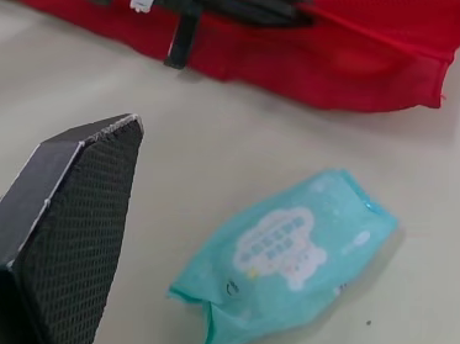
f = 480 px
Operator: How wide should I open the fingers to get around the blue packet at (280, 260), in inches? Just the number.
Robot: 2.2
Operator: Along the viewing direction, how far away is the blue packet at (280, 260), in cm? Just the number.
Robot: 20.5
